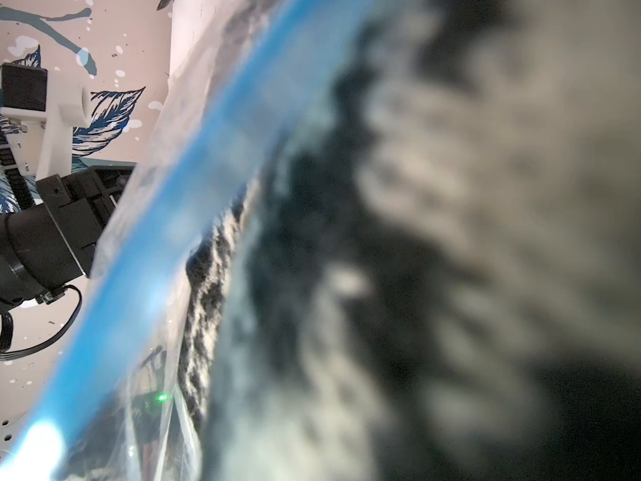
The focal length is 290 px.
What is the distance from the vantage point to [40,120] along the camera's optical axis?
16.4 centimetres

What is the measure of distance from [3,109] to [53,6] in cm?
45.8

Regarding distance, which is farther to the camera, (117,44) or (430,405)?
(117,44)

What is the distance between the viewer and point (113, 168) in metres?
0.17

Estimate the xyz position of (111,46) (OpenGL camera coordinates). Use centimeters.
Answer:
(-38.0, 32.8, -47.2)

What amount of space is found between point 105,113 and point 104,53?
0.315ft

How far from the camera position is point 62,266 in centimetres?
15.8

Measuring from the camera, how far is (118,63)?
19.12 inches

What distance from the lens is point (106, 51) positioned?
471mm

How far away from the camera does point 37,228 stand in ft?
0.49

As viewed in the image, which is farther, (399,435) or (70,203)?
(70,203)

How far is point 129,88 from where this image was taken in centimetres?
50.6

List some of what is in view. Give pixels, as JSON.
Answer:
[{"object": "strip", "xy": [162, 227]}]

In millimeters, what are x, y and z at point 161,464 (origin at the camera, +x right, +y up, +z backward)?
(-37, -48, -64)

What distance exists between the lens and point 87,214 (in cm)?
15.4

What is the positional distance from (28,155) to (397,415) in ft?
0.81

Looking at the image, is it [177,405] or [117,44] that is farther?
[117,44]

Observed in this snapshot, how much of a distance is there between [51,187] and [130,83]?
1.601 feet
